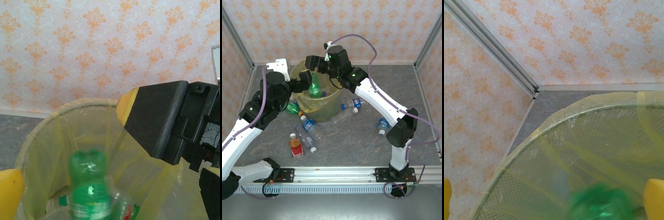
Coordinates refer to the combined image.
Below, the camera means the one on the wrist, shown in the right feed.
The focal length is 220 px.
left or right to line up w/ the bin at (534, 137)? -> left
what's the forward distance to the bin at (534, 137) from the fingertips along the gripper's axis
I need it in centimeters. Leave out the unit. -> 11.3
